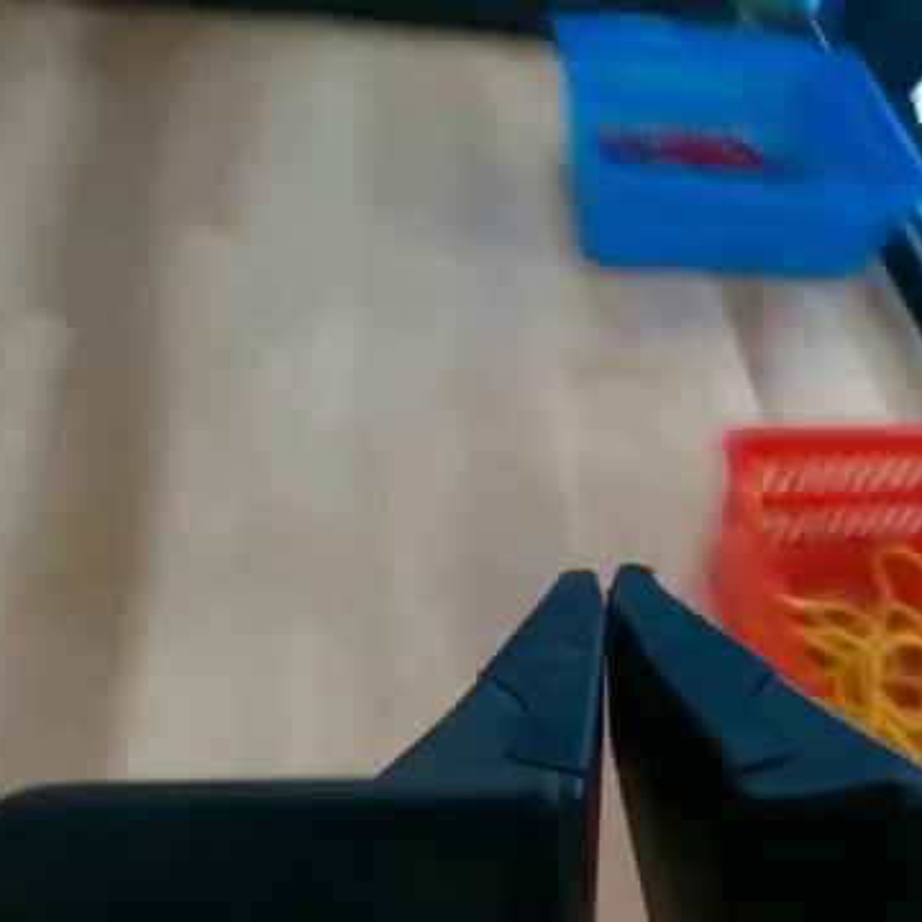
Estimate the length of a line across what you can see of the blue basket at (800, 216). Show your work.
True size ≈ 15.3 cm
Edges: (568, 137), (916, 155)
Apparent size = √((916 - 568)² + (155 - 137)²) = 348 px
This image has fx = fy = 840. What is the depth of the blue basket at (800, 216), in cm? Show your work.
Distance = focal length · true size / apparent size = 840 · 15.3 / 348 = 36.9 cm
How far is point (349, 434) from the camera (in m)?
0.30
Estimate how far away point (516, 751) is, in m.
0.06
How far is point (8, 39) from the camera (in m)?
0.40
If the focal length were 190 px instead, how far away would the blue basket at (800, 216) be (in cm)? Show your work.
Distance = focal length · true size / apparent size = 190 · 15.3 / 348 = 8.4 cm
